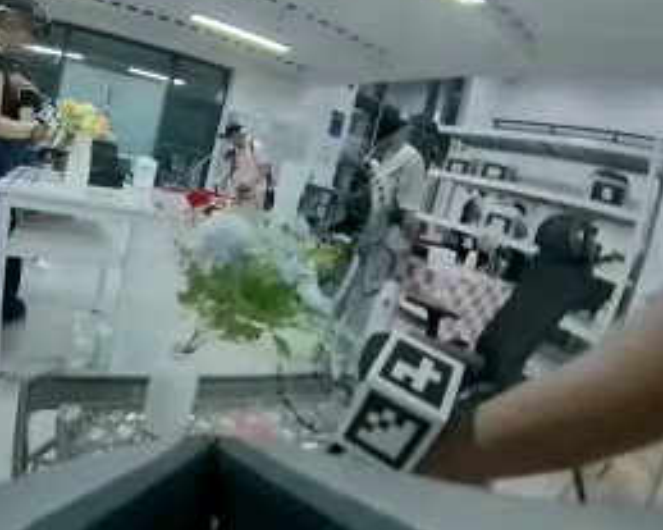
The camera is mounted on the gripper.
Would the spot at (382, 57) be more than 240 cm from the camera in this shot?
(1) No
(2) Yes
2

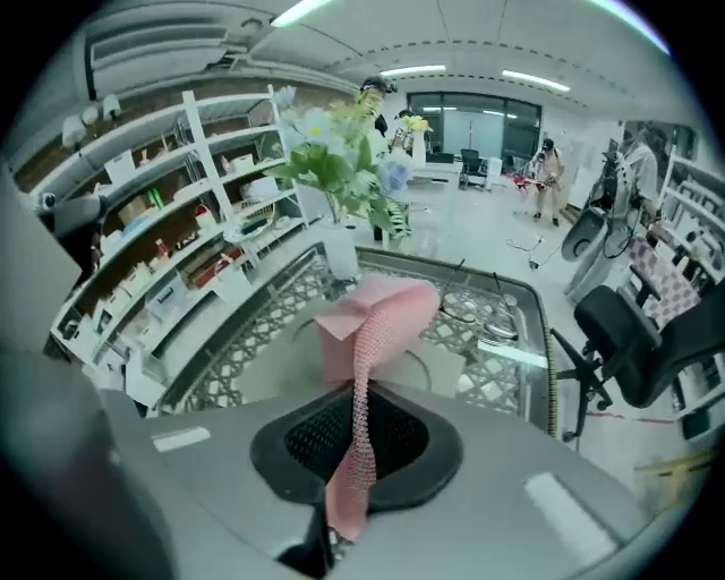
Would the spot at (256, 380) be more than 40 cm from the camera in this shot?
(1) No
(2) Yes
1

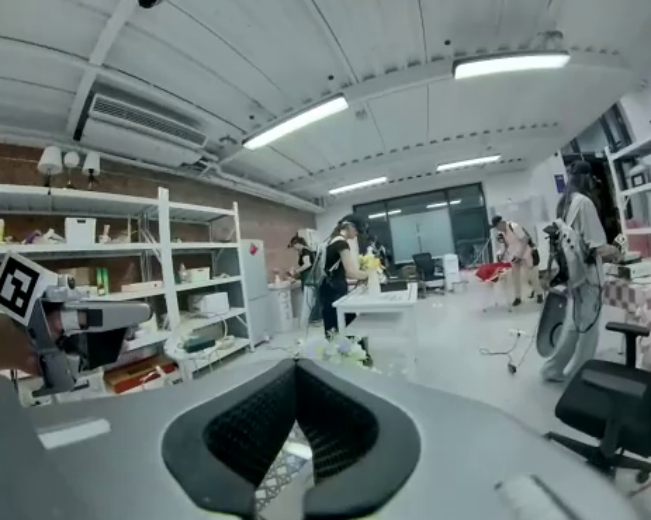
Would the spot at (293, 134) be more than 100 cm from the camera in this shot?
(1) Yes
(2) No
1

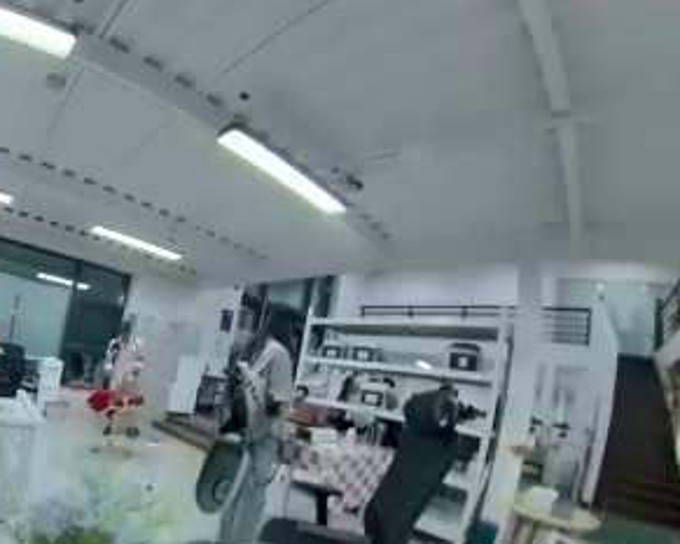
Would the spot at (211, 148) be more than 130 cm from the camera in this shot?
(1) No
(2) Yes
2

